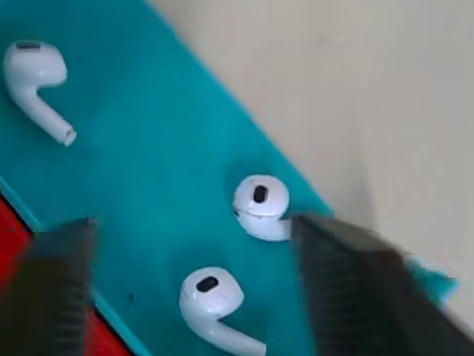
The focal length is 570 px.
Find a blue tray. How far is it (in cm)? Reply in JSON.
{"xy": [154, 165], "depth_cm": 19.9}
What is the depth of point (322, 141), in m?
0.22
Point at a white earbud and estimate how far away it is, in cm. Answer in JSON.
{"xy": [211, 292], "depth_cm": 17.2}
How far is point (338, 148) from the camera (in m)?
0.22
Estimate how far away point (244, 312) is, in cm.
18.3
